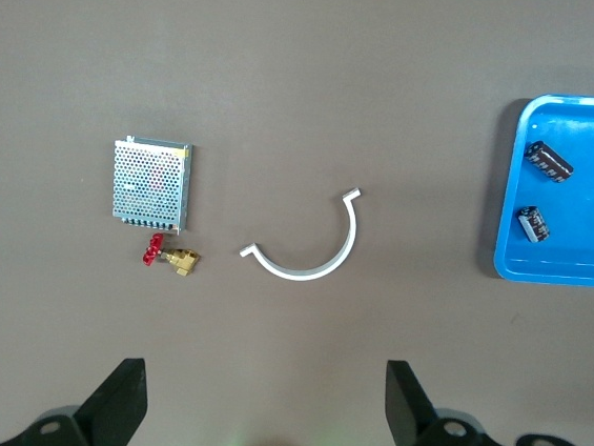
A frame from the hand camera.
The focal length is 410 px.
Query: how far away is point (54, 193) from the camera in this shot
1: 48 in
2: 12 in
3: 24 in
Result: 3
Query: Let me know the depth of point (28, 195).
1: 49 in
2: 24 in
Result: 2
Query: I'd like the distance from the camera to point (459, 393).
1: 27 in
2: 55 in
3: 116 in
4: 13 in
Result: 1
